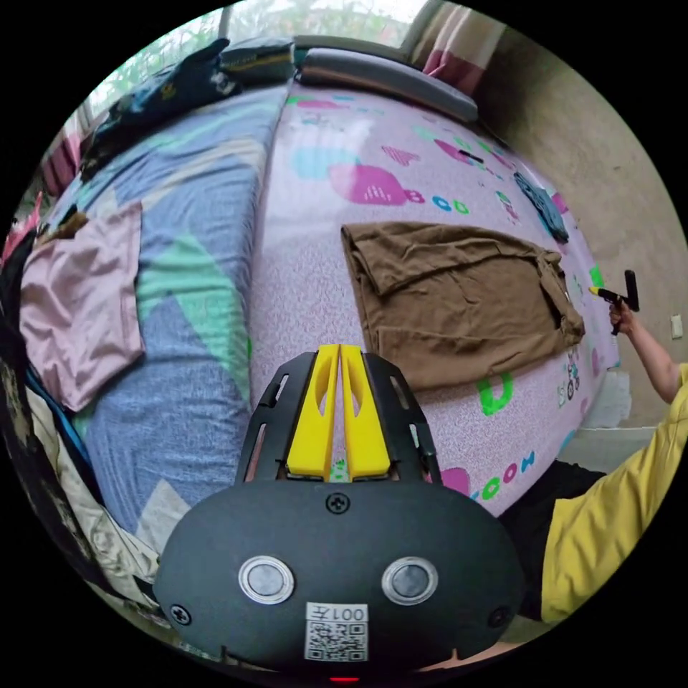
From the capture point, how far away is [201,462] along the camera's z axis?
0.152 m

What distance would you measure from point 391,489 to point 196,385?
200 mm

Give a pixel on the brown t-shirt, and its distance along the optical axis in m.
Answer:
(459,308), 0.307 m

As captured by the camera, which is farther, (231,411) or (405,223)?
(405,223)

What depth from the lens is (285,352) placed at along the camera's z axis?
0.817 feet

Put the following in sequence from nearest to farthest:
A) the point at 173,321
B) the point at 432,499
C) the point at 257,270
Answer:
1. the point at 432,499
2. the point at 173,321
3. the point at 257,270

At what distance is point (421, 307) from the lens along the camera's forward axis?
0.293 m

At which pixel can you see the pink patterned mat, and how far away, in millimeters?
(323,215), 294 millimeters

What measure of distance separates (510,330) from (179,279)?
0.543 meters

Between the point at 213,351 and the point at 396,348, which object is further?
the point at 396,348

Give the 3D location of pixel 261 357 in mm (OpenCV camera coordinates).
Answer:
(-108, 9, 242)

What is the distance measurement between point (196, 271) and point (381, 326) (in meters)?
0.246

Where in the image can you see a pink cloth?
(79,301)

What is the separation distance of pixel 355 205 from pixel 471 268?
25.2cm

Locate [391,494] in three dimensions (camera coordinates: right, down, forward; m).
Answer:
(0.013, 0.041, 0.048)

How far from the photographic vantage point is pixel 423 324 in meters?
0.288

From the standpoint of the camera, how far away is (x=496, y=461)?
27.7 cm

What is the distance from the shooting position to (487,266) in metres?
0.343

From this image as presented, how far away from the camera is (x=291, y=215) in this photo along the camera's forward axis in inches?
11.19

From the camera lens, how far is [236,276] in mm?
197
